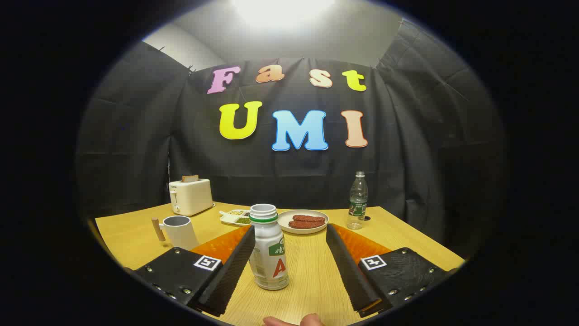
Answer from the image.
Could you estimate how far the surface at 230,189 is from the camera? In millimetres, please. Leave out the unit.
865
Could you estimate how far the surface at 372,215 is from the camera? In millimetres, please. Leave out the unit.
576
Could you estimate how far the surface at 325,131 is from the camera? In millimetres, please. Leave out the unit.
863
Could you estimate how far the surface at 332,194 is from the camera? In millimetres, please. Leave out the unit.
858
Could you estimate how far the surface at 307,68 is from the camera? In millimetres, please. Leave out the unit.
871
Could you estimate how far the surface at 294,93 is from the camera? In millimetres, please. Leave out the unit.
866
